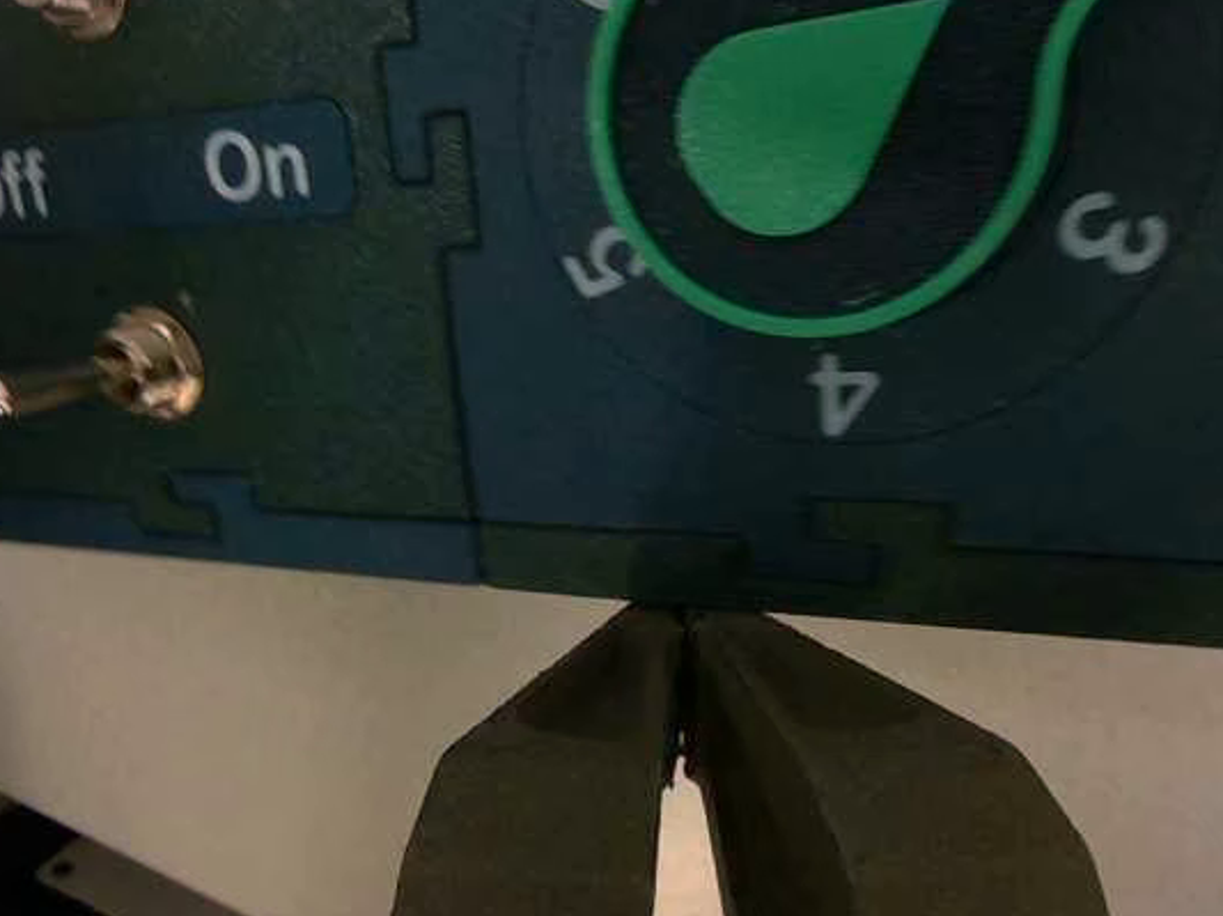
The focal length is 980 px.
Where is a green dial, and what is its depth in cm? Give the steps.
Location: (801, 109)
Endpoints: (710, 50), (889, 134)
Span in the image = √((889 − 710)² + (134 − 50)²) = 198 px
True span ≈ 2.1 cm
Depth = focal length × true span ÷ span in the image = 980 × 2.1 ÷ 198 = 10.4 cm
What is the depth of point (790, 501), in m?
0.116
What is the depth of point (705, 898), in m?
0.252
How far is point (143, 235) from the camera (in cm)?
13.5
